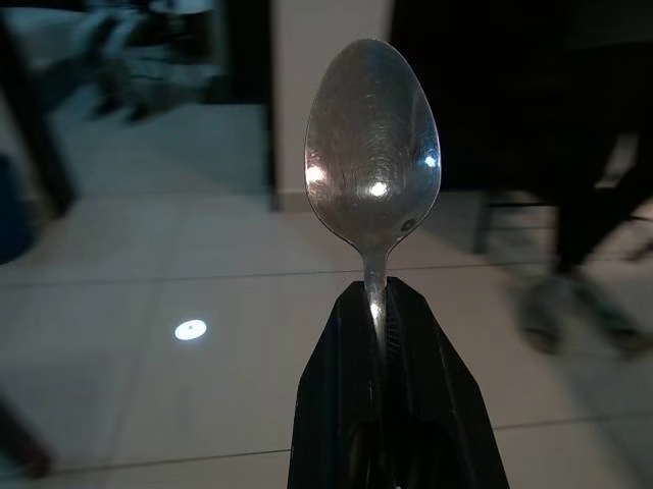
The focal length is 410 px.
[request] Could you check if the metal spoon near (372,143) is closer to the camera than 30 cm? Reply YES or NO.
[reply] YES
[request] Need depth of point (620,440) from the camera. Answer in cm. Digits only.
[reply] 86.0
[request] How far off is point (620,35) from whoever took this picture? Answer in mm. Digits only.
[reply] 848
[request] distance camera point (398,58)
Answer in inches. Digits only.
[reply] 4.8
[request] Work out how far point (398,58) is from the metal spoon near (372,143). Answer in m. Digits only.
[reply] 0.029
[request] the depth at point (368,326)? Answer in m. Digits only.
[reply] 0.082
